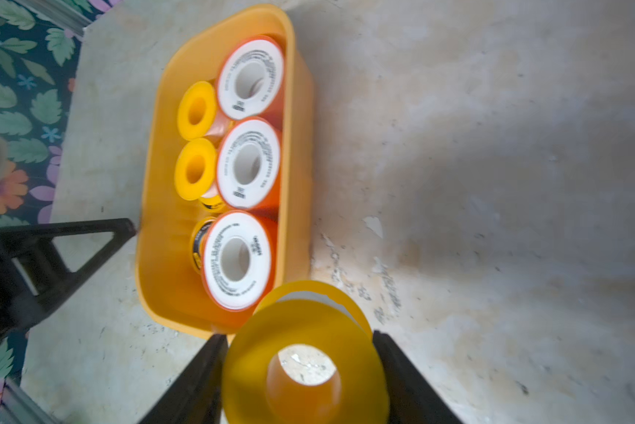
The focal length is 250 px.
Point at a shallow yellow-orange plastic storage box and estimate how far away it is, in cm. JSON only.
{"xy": [175, 300], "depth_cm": 22.1}
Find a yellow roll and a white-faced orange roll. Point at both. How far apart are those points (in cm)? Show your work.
Yellow roll: at (302, 314), depth ~ 7.9 cm
White-faced orange roll: at (250, 79), depth ~ 22.2 cm
Offset in the image plane ~ 14.4 cm
Depth offset = 22.2 - 7.9 = 14.3 cm
Straight-line distance = sqrt(offset in the image plane**2 + depth offset**2) = sqrt(14.4**2 + 14.3**2) = 20.3 cm
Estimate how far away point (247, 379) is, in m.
0.081
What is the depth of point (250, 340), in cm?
8.2
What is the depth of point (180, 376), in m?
0.070
